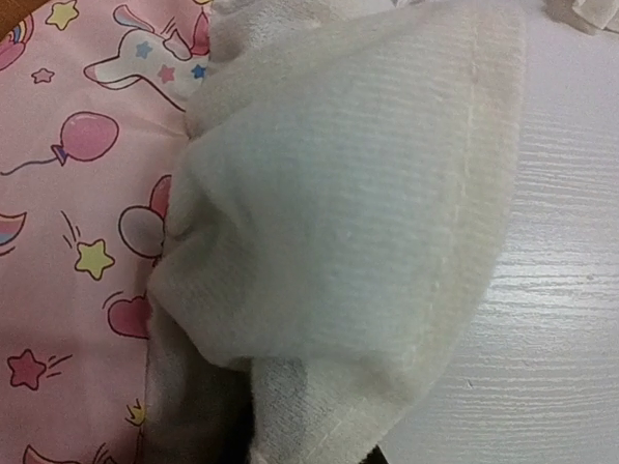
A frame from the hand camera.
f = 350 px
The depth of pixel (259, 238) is 6.5 centimeters.
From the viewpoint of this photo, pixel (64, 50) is 7.6 centimeters away.
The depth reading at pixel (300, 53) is 7.1 centimeters.
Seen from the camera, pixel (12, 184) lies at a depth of 6.3 centimeters.
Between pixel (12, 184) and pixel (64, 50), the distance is 4.3 centimeters.
